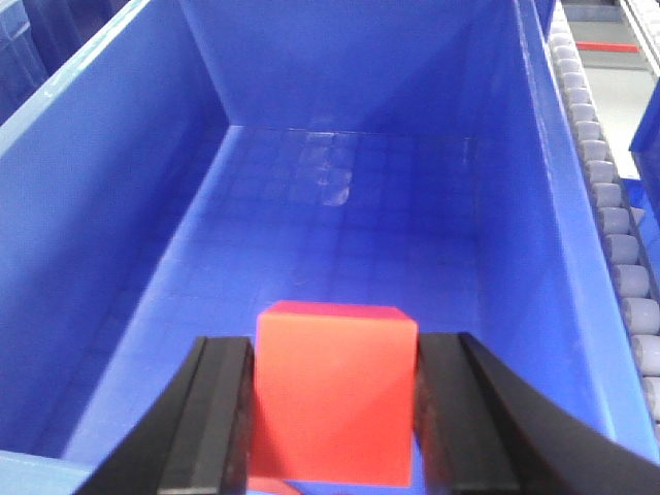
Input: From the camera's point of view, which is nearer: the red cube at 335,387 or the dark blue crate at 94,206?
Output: The red cube sits closer.
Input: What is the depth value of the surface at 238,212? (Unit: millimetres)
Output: Its depth is about 515 millimetres.
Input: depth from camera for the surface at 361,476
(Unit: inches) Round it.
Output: About 4 inches.
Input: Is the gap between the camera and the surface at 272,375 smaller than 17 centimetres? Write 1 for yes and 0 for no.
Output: 1
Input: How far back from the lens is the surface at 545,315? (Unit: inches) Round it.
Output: It's 11 inches away.
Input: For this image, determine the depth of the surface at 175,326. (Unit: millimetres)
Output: Roughly 422 millimetres.
